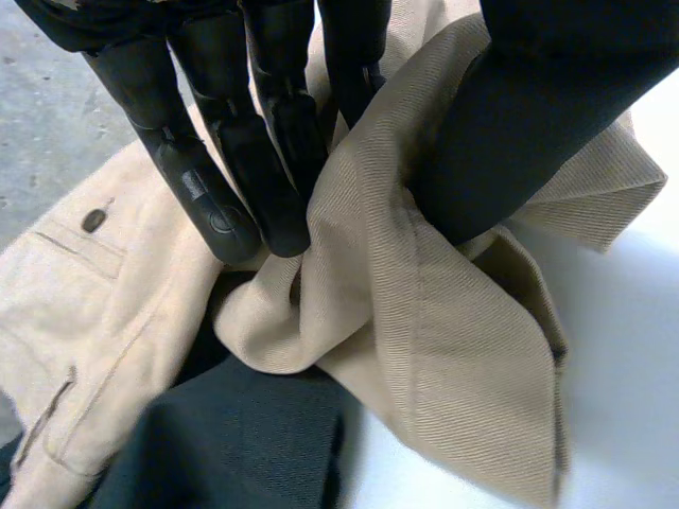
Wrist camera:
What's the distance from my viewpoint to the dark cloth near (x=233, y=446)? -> 144 mm.
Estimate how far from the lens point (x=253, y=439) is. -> 143 mm.
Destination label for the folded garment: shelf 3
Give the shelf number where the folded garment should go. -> The folded garment should go on shelf 3.
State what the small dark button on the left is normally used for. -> A button is normally used to fasten parts of a garment together.
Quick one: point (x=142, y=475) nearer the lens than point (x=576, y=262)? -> No.
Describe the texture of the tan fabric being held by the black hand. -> It has a fine ribbed texture of thin parallel lines.
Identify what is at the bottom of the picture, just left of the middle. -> It is a piece of dark fabric.
